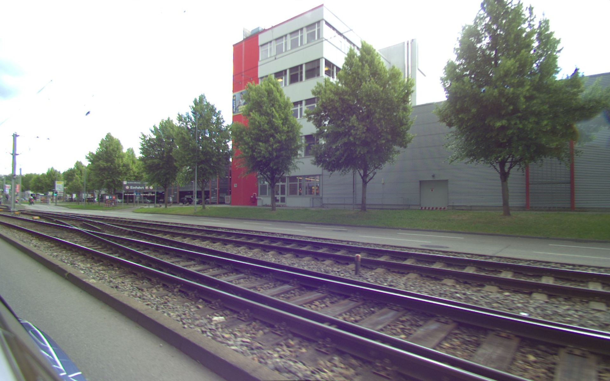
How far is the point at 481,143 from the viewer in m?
17.7

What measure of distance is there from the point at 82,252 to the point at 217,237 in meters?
4.78

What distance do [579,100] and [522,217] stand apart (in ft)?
21.1

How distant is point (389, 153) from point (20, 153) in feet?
111

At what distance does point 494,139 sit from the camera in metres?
17.4

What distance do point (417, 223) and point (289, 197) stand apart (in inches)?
805

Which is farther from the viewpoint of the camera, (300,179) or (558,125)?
(300,179)

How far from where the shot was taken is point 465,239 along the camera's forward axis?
13347 mm

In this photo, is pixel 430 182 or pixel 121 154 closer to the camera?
pixel 430 182

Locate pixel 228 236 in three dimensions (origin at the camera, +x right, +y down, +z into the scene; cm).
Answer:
(-277, 179, 1229)

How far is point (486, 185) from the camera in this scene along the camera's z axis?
24.9 meters

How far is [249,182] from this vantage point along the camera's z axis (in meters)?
42.1

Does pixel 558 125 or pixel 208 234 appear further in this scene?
pixel 558 125

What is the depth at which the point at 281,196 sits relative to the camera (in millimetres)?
38724

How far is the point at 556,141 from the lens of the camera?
15.6 metres

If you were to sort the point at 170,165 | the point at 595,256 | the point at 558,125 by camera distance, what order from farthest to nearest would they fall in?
the point at 170,165 → the point at 558,125 → the point at 595,256

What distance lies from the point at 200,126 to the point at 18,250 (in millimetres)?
27982

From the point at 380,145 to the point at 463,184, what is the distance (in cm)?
784

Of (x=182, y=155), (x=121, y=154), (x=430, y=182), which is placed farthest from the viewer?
(x=121, y=154)

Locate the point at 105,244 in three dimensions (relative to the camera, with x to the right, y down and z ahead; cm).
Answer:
(-583, 160, 951)

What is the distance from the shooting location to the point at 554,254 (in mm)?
8554

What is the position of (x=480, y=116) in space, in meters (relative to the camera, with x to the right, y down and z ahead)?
(11.61, -4.56, 20.45)

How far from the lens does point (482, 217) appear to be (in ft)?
60.5
